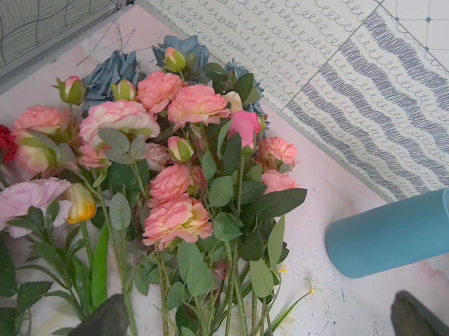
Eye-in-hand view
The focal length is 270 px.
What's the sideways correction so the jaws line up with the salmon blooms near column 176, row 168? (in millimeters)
left by 100
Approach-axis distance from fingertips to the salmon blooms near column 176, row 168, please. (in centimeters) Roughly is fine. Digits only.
22
